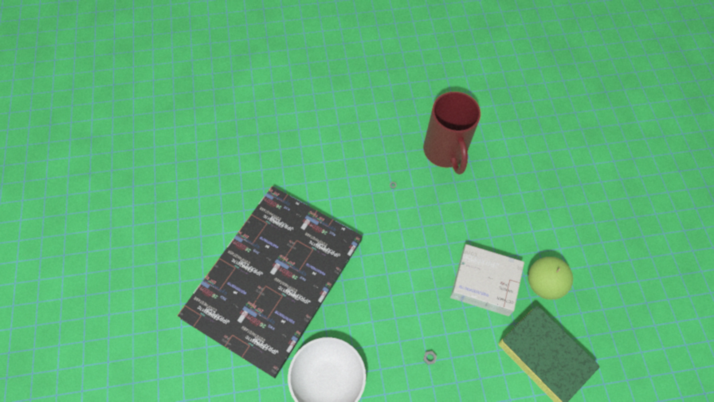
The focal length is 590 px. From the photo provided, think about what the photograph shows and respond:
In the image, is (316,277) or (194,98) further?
(194,98)

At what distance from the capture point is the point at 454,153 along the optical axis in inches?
35.23

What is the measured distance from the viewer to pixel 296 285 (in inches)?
32.60

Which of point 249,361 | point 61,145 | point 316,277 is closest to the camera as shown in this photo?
point 249,361

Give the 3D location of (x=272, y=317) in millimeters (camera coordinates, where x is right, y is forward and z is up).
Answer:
(-115, 808, -159)

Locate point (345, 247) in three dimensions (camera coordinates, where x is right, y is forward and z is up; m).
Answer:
(-0.017, 0.854, -0.067)

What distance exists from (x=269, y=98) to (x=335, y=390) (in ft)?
1.577

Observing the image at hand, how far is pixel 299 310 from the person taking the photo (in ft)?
2.666

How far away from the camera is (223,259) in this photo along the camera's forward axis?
2.761 feet

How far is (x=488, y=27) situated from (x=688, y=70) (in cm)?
35.3

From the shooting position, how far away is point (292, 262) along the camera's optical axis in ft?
2.764

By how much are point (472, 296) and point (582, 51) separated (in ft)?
1.686

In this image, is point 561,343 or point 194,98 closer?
point 561,343

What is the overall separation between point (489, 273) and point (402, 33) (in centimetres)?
46.6

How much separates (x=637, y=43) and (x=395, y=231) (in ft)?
1.884

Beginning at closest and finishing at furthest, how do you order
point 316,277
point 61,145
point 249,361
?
point 249,361, point 316,277, point 61,145

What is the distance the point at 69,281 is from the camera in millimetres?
841

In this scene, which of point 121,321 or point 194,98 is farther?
point 194,98

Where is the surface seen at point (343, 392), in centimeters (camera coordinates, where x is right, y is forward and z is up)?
(-1.7, 78.1, -25.2)

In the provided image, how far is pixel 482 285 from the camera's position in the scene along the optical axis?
0.821 meters

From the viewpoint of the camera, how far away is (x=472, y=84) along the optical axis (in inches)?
39.55

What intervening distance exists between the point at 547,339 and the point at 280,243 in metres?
0.392

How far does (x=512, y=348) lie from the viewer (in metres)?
0.785
